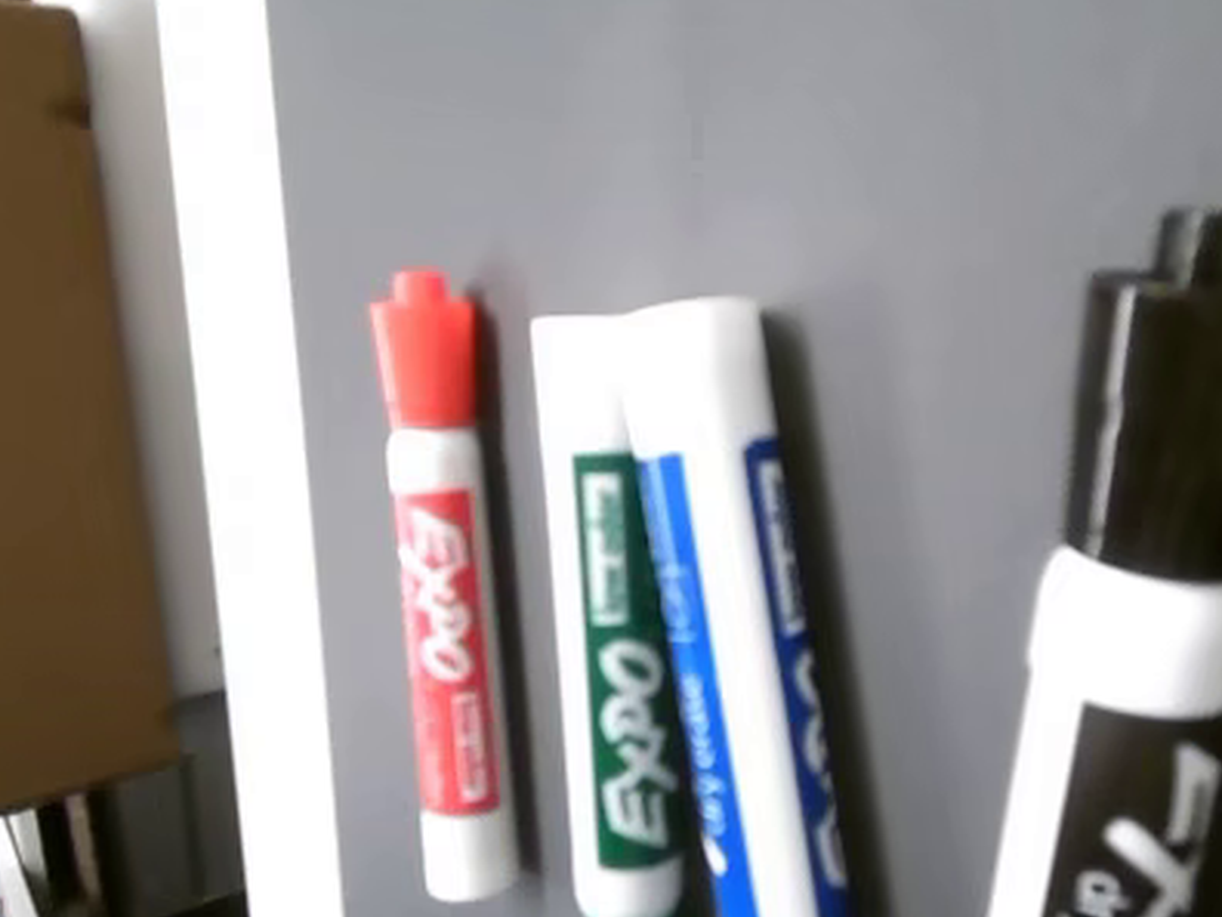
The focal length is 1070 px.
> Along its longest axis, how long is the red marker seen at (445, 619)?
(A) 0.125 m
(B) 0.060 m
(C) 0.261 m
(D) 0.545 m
A
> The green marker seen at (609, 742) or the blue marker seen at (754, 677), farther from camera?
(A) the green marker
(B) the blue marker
A
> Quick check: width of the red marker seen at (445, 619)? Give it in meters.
0.017 m
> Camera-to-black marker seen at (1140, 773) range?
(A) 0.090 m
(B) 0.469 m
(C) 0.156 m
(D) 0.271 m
A
